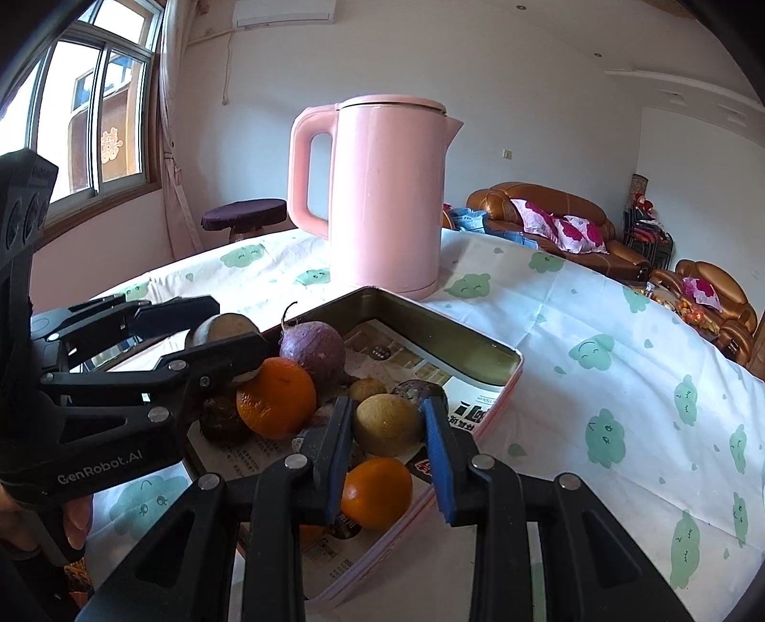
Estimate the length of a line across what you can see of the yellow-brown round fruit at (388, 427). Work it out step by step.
Actual span ≈ 2.5 cm
Edge pixels: (388, 393), (388, 457)
Span in pixels = 457 - 393 = 64 px
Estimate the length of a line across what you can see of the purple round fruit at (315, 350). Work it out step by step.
Actual span ≈ 5.0 cm
Edge pixels: (291, 326), (343, 378)
Span in pixels = sqrt((343 - 291)^2 + (378 - 326)^2) = 74 px
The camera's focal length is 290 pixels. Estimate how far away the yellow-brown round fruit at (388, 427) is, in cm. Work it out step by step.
Depth = focal length * actual span / span in pixels = 290 * 2.5 / 64 = 11.3 cm
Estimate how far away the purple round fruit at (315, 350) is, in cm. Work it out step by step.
Depth = focal length * actual span / span in pixels = 290 * 5.0 / 74 = 19.6 cm
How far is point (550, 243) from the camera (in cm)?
186.7
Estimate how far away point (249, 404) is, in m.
0.145
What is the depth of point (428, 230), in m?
0.307
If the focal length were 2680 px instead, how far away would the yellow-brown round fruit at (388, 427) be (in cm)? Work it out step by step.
Depth = focal length * actual span / span in pixels = 2680 * 2.5 / 64 = 104.7 cm
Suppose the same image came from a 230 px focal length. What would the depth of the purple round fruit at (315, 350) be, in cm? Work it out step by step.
Depth = focal length * actual span / span in pixels = 230 * 5.0 / 74 = 15.5 cm
